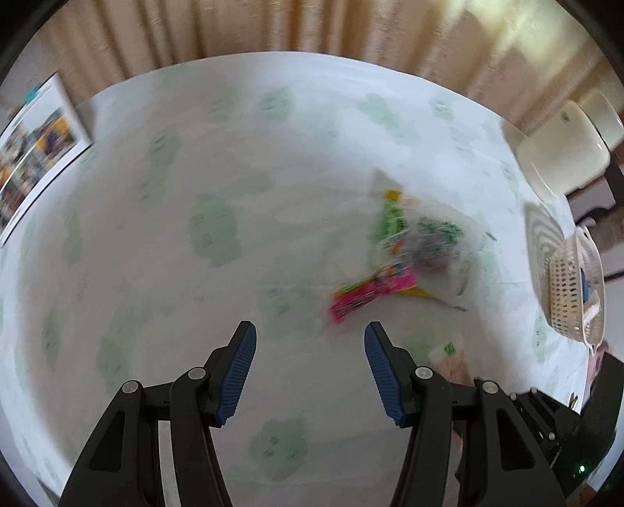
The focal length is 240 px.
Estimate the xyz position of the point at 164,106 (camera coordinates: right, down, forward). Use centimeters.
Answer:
(-18.9, -20.5, 21.7)

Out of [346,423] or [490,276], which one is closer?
[346,423]

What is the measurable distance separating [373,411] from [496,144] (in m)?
0.422

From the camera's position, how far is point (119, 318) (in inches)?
6.25

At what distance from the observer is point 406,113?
250 millimetres

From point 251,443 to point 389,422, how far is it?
0.114m

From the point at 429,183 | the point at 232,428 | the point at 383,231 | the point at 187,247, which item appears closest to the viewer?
the point at 232,428

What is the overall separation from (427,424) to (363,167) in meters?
0.219

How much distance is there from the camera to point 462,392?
0.066 m

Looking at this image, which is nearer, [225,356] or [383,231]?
[225,356]

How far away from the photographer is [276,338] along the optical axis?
0.567ft

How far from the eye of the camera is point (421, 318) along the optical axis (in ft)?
0.617

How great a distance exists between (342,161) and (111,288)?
251mm

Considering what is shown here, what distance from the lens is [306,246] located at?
19.3 centimetres

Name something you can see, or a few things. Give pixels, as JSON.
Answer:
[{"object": "basket", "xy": [573, 289]}]

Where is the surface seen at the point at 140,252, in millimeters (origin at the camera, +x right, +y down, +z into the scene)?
(-151, -12, 176)

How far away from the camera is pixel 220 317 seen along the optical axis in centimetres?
17.2

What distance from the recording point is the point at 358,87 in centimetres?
24.8
